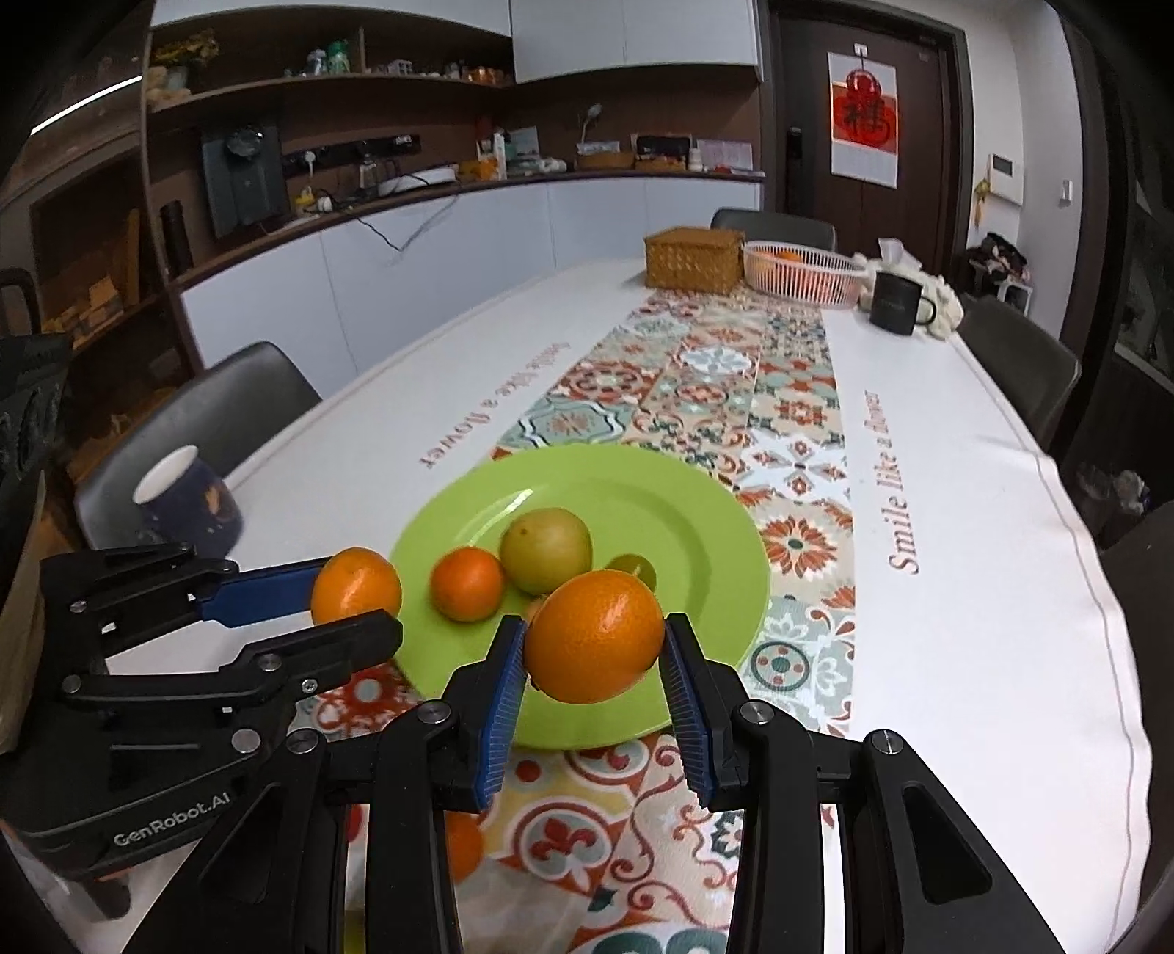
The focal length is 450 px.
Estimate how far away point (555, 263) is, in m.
1.819
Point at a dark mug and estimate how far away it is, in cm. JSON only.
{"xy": [899, 296], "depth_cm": 55.5}
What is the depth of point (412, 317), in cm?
117.3
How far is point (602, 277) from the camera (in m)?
0.845
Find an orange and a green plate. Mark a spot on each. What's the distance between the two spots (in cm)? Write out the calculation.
Orange: pixel (596, 634), depth ≈ 9.9 cm
Green plate: pixel (642, 501), depth ≈ 29.8 cm
Offset in the image plane ≈ 4.5 cm
Depth offset = 29.8 - 9.9 = 19.9 cm
Total distance = √(offset in the image plane² + depth offset²) = √(4.5² + 19.9²) = 20.4 cm
